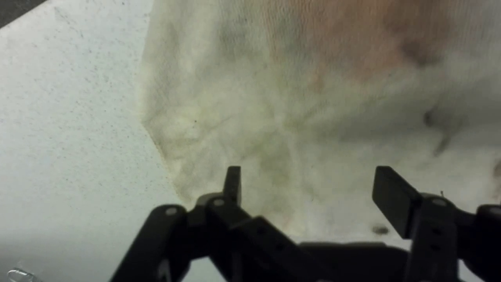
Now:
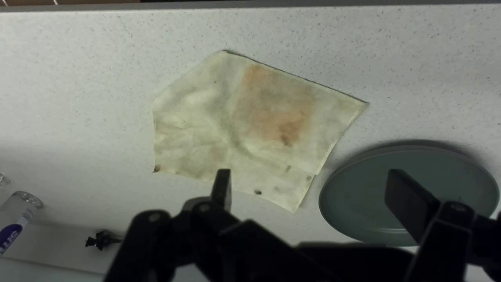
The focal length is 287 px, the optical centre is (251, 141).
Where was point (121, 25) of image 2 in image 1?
[63, 21]
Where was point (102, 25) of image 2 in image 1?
[42, 32]
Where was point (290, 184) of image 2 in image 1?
hidden
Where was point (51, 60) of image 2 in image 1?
[14, 113]
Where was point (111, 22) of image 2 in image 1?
[50, 21]
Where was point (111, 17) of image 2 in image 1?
[46, 12]
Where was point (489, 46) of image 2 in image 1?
out of view
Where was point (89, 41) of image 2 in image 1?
[39, 66]
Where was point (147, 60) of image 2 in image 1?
[116, 70]
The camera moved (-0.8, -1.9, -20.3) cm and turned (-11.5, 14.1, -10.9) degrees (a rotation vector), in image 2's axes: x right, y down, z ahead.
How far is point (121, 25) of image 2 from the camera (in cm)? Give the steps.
Same point in image 1: (63, 21)
Lens distortion: small
Corrected for the turn = (63, 21) rotated by (11.5, -14.1, 10.9) degrees = (-56, -154)
Disparity in y = -154 - 25 = -179 px
Pixels from centre = -154 - 141 = -295 px
Depth = (focal length * move down - pixels from centre * move ahead) / disparity = (287 * (-1.9) - (-295) * (-20.3)) / (-179) = (-545.3 - 5988.5) / (-179) = -6533.8 / (-179) = 36.5 cm
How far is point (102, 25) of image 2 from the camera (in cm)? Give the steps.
Same point in image 1: (42, 32)
Lens distortion: small
Corrected for the turn = (42, 32) rotated by (11.5, -14.1, 10.9) degrees = (-94, -149)
Disparity in x = -94 - 102 = -196 px
Pixels from centre = -94 - 251 = -345 px
Depth = (focal length * move right - pixels from centre * move ahead) / disparity = (287 * (-0.8) - (-345) * (-20.3)) / (-196) = (-229.6 - 7003.5) / (-196) = -7233.1 / (-196) = 36.9 cm
